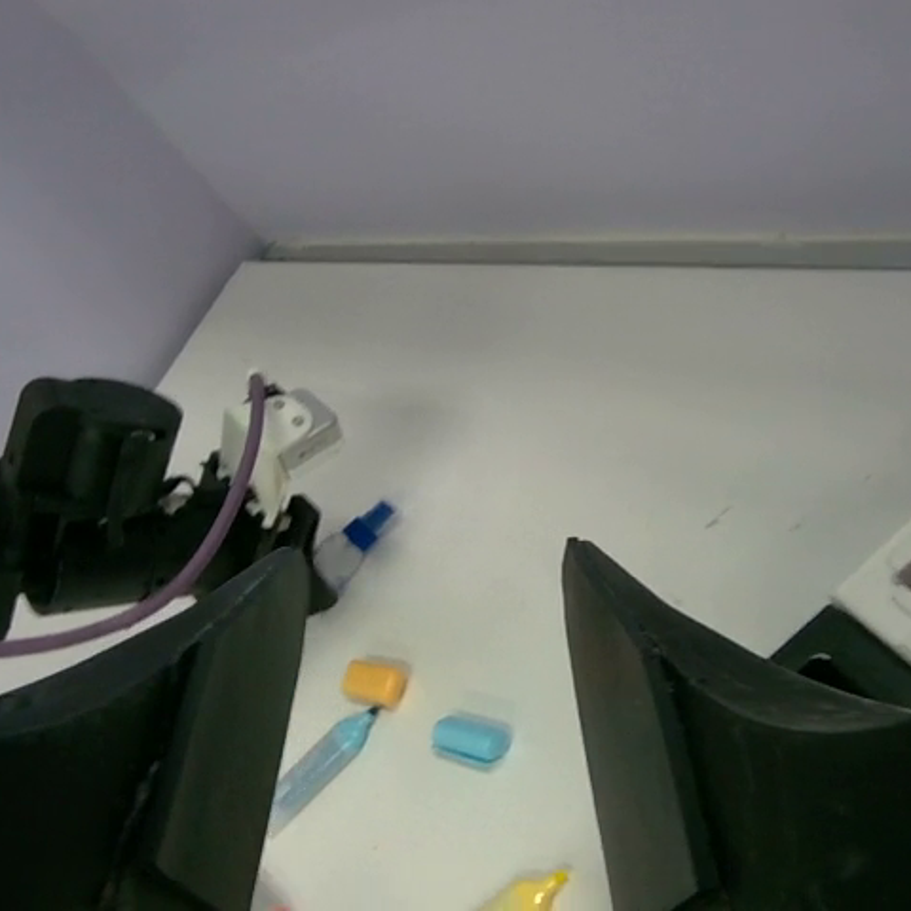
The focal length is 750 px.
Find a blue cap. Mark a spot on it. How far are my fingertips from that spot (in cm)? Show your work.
Where the fingertips would meet: at (434, 558), depth ≈ 14.9 cm
Blue cap: at (367, 526), depth ≈ 54.1 cm
Ahead = object depth - fingertip depth = 54.1 - 14.9 = 39.2 cm
Right of the fingertips ≈ -6.2 cm
Down from the fingertips ≈ 2.8 cm
Distance = sqrt(ahead^2 + right^2 + down^2) = sqrt(39.2^2 + (-6.2)^2 + 2.8^2) = 39.8 cm
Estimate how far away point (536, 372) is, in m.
0.573
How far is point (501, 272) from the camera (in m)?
0.660
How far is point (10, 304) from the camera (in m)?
0.733
